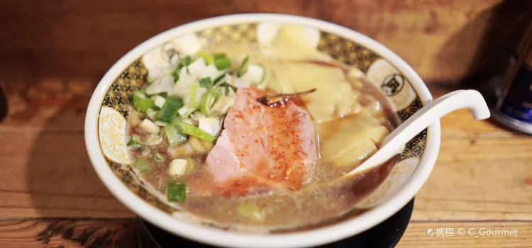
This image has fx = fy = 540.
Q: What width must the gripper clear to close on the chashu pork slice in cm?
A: 6.9
